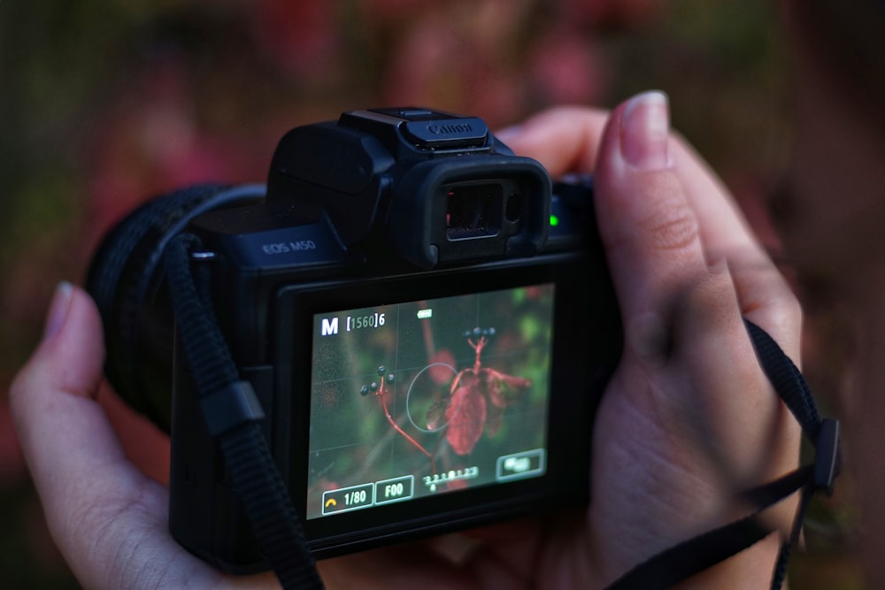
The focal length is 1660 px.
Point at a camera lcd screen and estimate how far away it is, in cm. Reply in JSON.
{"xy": [427, 398], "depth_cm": 39.6}
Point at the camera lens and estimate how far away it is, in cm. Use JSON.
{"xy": [146, 295], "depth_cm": 43.0}
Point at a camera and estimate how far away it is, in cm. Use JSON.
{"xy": [374, 333], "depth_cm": 38.4}
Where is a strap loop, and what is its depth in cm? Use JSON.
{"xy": [231, 408], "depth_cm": 36.0}
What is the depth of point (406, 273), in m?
0.385
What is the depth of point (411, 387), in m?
0.393
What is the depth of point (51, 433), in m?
0.429
